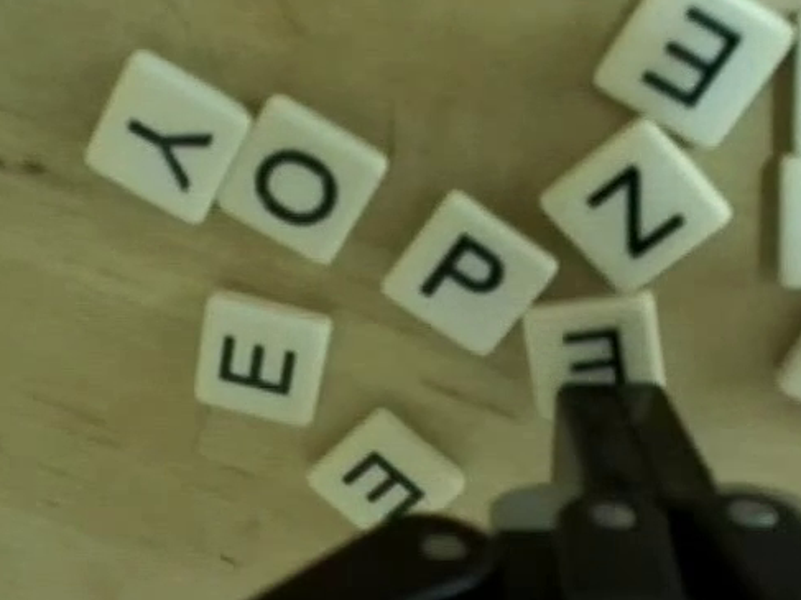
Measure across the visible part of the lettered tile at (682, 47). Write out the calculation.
Actual size ≈ 1.9 cm
Opposite edges: (631, 15), (755, 93)
Size in the image = √((755 - 631)² + (93 - 15)²) = 146 px
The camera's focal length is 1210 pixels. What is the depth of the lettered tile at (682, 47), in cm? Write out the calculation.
Depth = focal length × actual size / size in the image = 1210 × 1.9 / 146 = 15.7 cm
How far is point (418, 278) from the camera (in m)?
0.172
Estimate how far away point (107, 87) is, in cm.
16.9
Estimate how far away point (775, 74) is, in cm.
15.5
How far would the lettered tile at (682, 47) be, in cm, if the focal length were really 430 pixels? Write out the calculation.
Depth = focal length × actual size / size in the image = 430 × 1.9 / 146 = 5.6 cm
